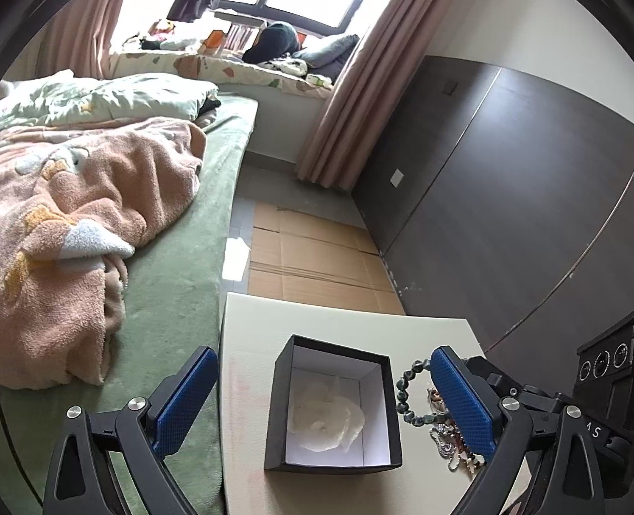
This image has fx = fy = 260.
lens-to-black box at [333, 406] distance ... 23.4 cm
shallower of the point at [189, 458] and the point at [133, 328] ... The point at [189, 458]
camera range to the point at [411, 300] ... 109.1 cm
